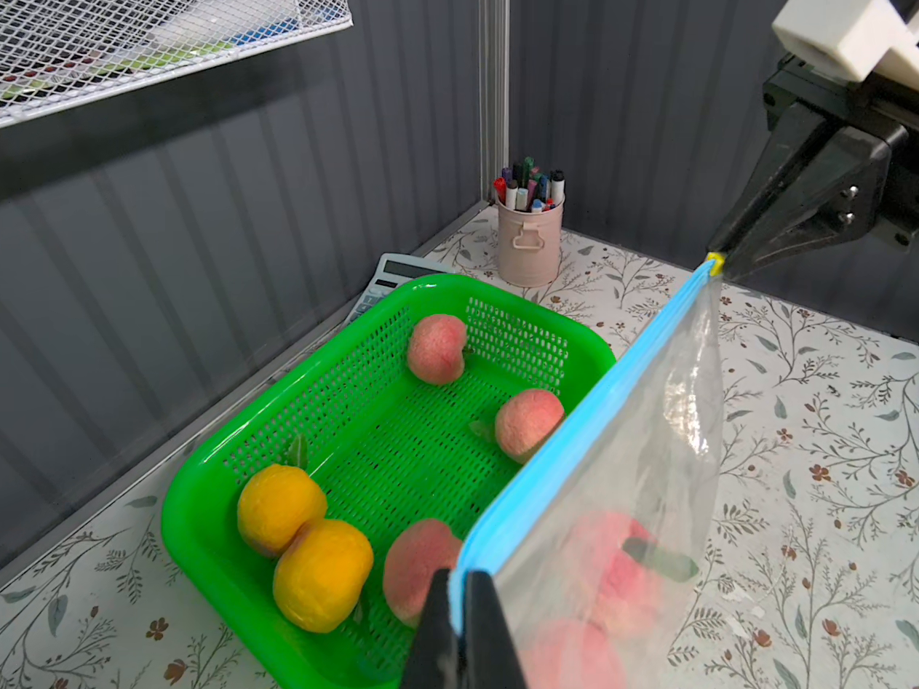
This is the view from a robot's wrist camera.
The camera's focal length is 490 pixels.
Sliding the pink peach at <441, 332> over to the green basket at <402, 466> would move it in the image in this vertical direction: down.
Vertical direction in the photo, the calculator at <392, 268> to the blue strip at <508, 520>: down.
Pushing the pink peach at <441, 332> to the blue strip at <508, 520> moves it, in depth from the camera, closer
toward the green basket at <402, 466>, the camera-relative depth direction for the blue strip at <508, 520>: farther
